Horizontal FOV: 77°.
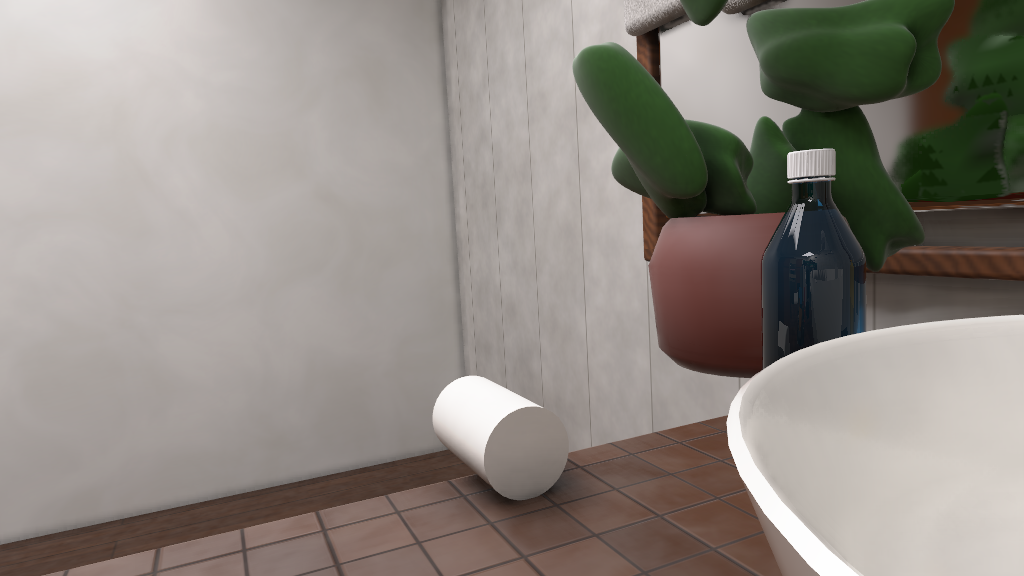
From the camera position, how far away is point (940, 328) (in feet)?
1.107

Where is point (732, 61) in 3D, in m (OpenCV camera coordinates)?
(0.402, -0.413, 1.165)

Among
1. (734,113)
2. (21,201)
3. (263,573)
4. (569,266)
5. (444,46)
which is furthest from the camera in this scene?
(444,46)

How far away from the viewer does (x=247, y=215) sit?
2420 mm

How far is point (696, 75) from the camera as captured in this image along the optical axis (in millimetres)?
1252

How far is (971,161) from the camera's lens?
2.688ft

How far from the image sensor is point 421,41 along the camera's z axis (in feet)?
8.719

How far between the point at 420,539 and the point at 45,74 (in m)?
2.437

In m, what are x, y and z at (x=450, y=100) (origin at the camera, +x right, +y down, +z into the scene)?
(-0.259, -0.790, 2.692)

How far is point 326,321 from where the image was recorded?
8.438 ft

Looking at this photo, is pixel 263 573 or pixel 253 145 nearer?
pixel 263 573

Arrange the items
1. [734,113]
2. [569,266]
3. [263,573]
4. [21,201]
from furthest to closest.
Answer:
[21,201]
[569,266]
[734,113]
[263,573]

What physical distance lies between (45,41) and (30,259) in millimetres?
726

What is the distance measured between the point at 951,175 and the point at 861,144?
6.22 inches

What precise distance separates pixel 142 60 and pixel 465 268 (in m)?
1.395

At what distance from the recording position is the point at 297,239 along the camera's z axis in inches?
98.53

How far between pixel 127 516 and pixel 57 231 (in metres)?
1.042

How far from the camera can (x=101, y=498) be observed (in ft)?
7.479

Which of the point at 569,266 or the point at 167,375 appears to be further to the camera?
the point at 167,375

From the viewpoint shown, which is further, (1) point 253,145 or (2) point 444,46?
(2) point 444,46

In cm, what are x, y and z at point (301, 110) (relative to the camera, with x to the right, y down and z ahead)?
(-81.6, -68.8, 247.6)

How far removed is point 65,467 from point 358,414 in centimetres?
101.8

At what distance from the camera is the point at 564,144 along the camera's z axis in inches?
74.20
